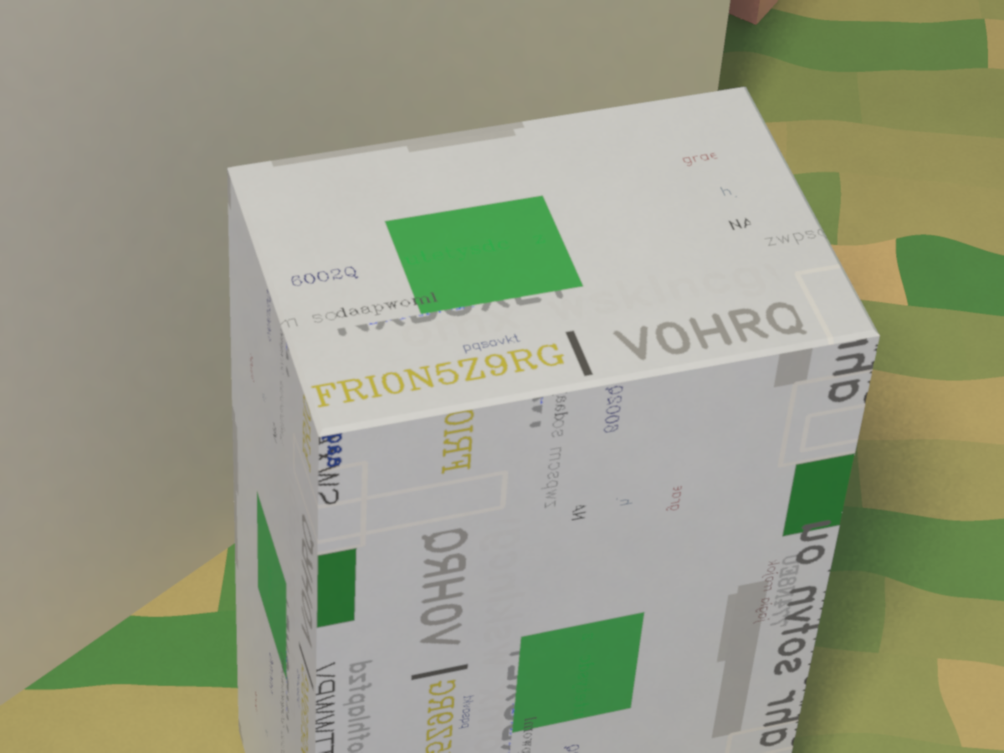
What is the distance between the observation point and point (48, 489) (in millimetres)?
562

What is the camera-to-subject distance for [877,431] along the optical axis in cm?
66.0

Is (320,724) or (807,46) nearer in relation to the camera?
(320,724)

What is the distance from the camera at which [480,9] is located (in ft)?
1.908

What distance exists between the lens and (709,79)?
0.670 metres

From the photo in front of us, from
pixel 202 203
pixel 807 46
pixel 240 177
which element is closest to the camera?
pixel 240 177

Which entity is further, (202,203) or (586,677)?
(202,203)

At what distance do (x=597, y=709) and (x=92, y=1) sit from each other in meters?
0.153

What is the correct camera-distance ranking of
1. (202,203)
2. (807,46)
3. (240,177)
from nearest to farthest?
(240,177)
(202,203)
(807,46)

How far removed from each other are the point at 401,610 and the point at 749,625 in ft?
0.225

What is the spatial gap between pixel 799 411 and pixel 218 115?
0.134 m

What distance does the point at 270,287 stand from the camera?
45.8cm

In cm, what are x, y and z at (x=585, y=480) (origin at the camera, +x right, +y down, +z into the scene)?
(1.3, 1.7, 46.3)

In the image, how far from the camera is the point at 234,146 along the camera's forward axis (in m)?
0.545

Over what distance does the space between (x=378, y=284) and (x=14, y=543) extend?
137 millimetres

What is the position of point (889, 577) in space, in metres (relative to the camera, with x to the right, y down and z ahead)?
(0.085, 0.044, 0.629)

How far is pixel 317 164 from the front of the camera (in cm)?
47.9

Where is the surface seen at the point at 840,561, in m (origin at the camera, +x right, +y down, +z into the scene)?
(0.075, 0.041, 0.632)

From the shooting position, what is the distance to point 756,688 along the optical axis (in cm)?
52.0

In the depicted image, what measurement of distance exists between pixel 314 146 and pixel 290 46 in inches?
1.17

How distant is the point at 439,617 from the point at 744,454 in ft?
0.190

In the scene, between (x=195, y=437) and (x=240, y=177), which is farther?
(x=195, y=437)

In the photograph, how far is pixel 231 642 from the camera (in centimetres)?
60.7
